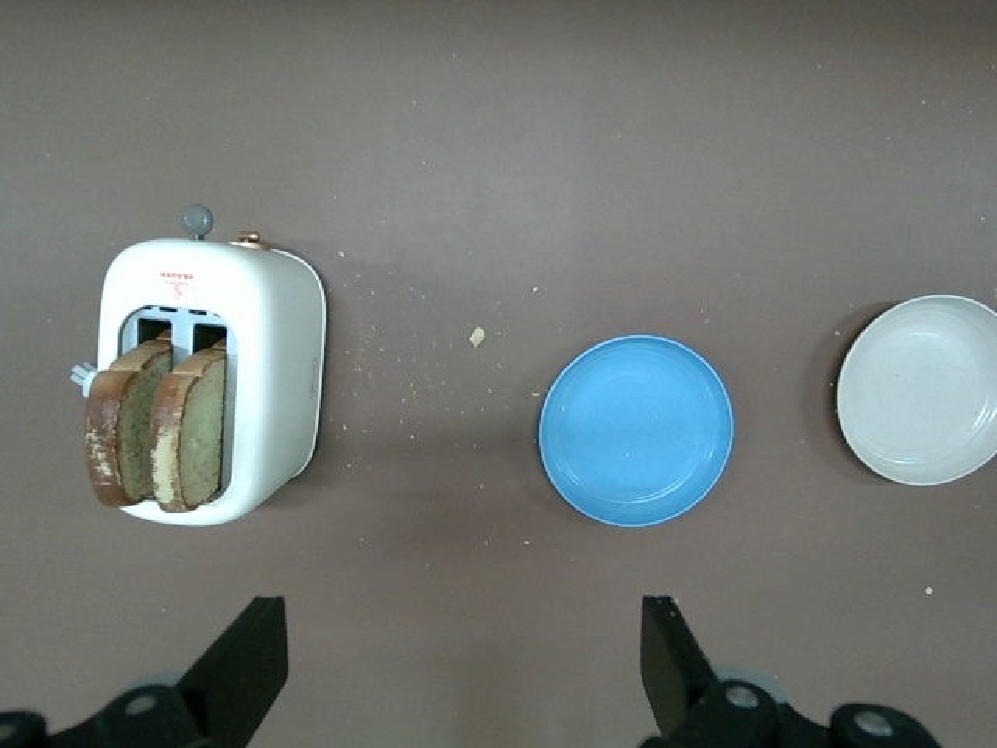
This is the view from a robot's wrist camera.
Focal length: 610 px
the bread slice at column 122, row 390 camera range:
0.392 m
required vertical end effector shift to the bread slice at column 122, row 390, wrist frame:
up 0.036 m
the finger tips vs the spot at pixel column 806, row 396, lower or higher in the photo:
lower
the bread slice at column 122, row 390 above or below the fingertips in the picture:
above
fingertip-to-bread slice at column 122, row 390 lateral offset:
left 0.240 m
